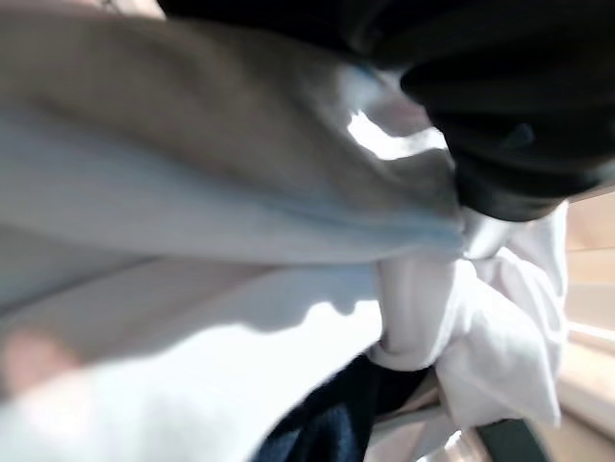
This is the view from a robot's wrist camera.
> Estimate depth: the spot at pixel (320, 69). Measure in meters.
About 0.087 meters from the camera.
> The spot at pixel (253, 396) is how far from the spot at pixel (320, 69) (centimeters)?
My estimate is 9.1 centimeters.
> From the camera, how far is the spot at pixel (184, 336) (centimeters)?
Roughly 7.1 centimeters from the viewpoint.
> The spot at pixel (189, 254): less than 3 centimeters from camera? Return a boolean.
False
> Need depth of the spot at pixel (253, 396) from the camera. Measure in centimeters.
7.4 centimeters.
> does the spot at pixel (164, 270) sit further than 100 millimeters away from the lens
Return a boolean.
False
